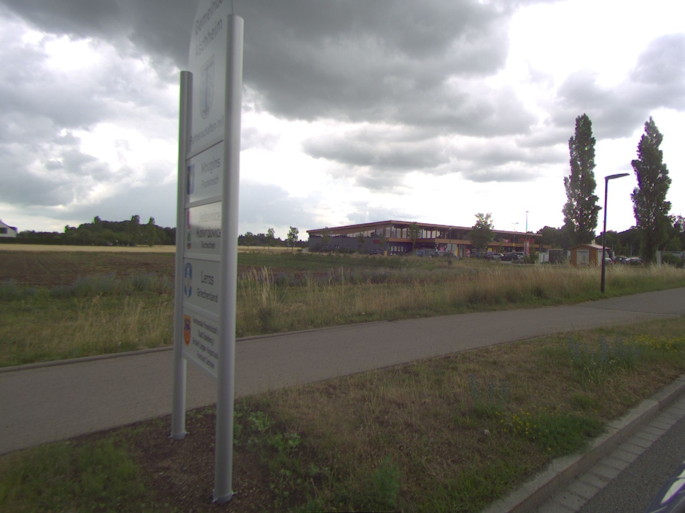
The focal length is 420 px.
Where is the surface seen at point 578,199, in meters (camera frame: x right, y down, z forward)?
(27.79, -6.53, 49.21)

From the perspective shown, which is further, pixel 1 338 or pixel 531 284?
pixel 531 284

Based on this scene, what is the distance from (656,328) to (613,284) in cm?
1026

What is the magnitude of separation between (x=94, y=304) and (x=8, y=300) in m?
3.57

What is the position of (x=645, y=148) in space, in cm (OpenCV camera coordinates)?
(3178, -1094, 4354)

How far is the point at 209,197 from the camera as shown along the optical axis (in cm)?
228

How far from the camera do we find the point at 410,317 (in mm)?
8928

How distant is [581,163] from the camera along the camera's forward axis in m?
49.5

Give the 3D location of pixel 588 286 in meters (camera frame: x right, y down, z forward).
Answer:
(8.38, 0.99, 14.21)

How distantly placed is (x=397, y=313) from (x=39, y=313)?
8.39 meters

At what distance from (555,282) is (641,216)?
3880 centimetres

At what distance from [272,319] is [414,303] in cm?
333

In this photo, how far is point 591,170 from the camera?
1931 inches

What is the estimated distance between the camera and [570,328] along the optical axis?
758cm

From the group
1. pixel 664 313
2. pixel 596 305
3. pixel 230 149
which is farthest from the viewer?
pixel 596 305

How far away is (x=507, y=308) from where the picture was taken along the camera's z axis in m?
10.7

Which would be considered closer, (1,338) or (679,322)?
(1,338)

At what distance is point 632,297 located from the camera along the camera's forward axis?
547 inches

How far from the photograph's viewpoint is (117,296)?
14.3 metres

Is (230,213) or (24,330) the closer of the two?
(230,213)

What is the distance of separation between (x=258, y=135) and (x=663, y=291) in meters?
18.9

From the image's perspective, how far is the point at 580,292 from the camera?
13.7 meters

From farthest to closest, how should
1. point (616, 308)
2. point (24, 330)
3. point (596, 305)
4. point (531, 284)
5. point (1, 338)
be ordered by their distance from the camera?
point (531, 284) > point (596, 305) > point (616, 308) > point (24, 330) > point (1, 338)
